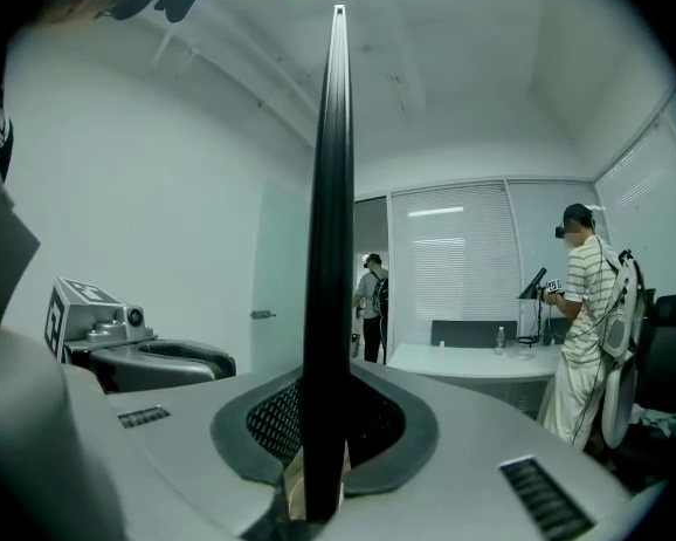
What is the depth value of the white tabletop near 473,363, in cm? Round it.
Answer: 98 cm.
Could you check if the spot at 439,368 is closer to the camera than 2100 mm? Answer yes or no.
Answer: Yes.
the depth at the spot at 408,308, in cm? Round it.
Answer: 160 cm.
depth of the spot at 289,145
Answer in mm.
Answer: 1999 mm.
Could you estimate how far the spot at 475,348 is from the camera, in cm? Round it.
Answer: 125 cm.
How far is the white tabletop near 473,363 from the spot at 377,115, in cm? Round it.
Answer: 289 cm.
